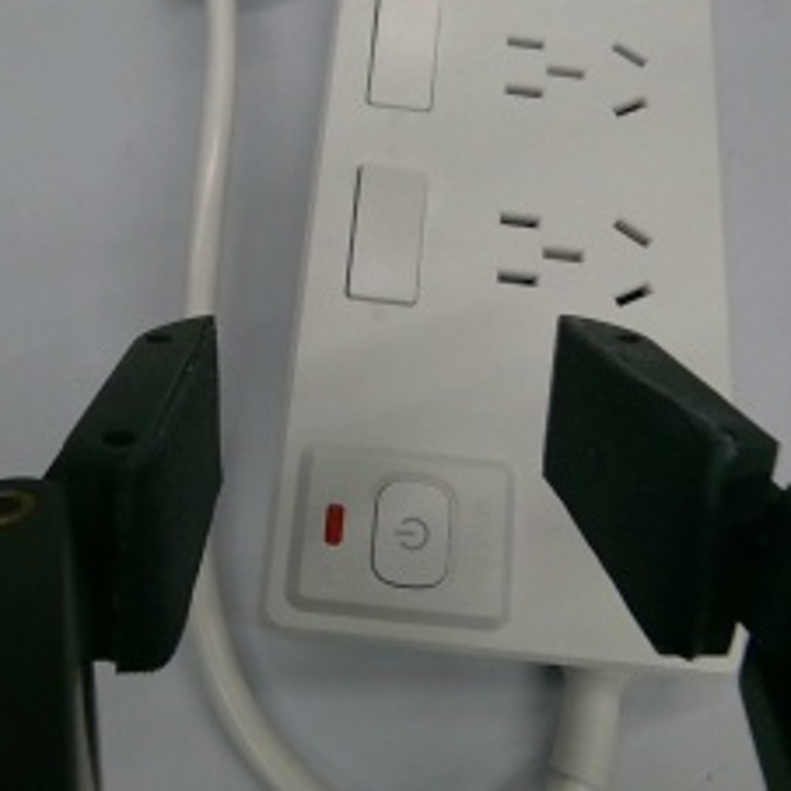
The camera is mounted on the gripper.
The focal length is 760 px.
more remote of the power strip @ 519,190 and the power button @ 411,537: The power strip
